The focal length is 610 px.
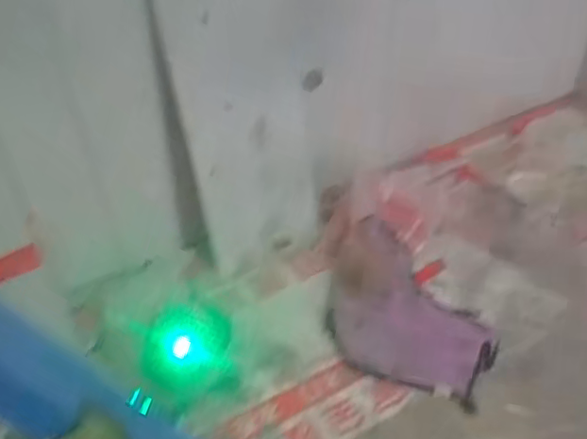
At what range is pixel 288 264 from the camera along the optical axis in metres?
1.225

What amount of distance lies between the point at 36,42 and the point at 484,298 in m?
0.902

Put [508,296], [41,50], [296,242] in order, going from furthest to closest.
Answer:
[296,242], [508,296], [41,50]

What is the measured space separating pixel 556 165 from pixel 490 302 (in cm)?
37.9

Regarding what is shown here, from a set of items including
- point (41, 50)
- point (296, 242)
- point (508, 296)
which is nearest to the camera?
point (41, 50)

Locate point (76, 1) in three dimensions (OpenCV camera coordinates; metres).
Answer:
(-0.330, -0.333, 0.927)

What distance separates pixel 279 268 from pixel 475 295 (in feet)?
1.231

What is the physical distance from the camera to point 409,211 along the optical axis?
4.091 feet

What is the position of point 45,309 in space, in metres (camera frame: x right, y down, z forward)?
(-0.447, 0.163, 1.095)

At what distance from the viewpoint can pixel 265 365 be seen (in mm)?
1036

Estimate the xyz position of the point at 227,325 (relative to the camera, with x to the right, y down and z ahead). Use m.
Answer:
(-0.113, 0.183, 1.048)

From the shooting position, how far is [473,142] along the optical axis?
4.756 feet

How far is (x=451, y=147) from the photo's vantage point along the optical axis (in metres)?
1.439

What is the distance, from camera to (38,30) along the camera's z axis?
0.994 meters

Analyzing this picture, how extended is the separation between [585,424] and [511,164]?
54.4 centimetres

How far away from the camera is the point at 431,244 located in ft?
4.127

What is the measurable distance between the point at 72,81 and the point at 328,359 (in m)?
0.642

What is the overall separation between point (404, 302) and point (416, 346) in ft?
0.360

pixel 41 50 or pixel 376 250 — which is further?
pixel 376 250

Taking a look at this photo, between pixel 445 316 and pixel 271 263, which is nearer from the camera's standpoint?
pixel 445 316

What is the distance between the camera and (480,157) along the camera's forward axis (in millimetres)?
1301

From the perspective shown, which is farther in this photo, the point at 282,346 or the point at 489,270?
the point at 489,270

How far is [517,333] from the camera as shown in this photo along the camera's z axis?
105.5 centimetres
